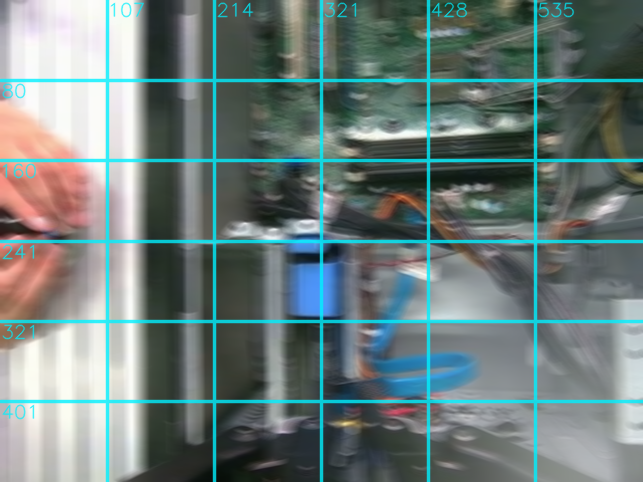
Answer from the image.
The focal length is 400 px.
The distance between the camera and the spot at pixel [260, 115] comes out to 35 cm.
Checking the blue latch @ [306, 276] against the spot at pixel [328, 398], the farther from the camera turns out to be the blue latch @ [306, 276].
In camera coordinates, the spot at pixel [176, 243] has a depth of 20 cm.
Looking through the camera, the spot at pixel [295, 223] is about 20 cm away.
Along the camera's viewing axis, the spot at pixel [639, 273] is 21 cm out.
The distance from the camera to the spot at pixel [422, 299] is 34 cm.
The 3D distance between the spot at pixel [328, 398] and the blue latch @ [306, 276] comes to 7 cm.
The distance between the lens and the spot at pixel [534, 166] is 29 cm.
